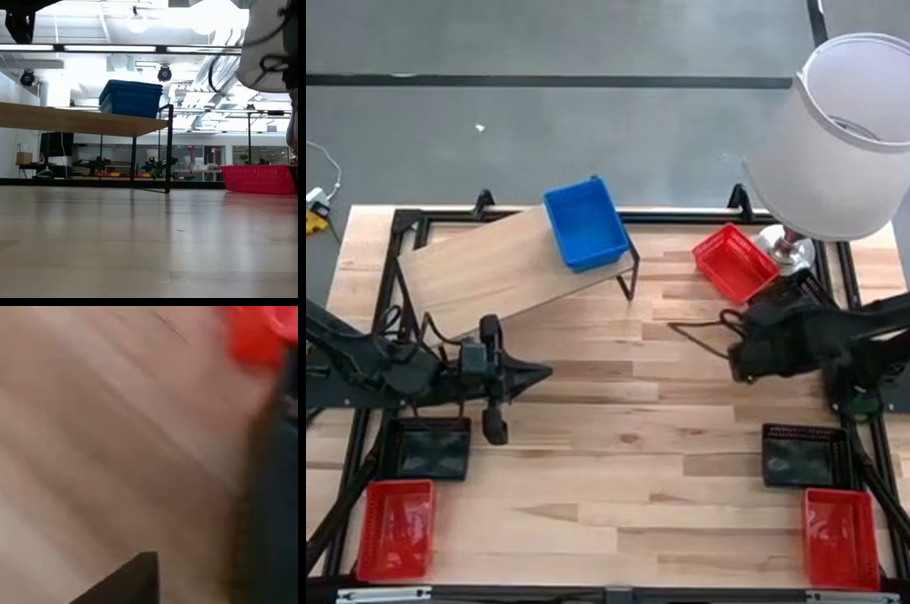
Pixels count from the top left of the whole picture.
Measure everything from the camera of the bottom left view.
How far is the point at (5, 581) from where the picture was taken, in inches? 6.9 in.
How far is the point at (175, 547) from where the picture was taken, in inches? 7.6 in.
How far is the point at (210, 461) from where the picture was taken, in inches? 8.0 in.
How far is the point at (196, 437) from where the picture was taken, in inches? 8.0 in.
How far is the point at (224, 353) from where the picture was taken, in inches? 8.4 in.
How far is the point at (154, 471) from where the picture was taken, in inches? 7.7 in.
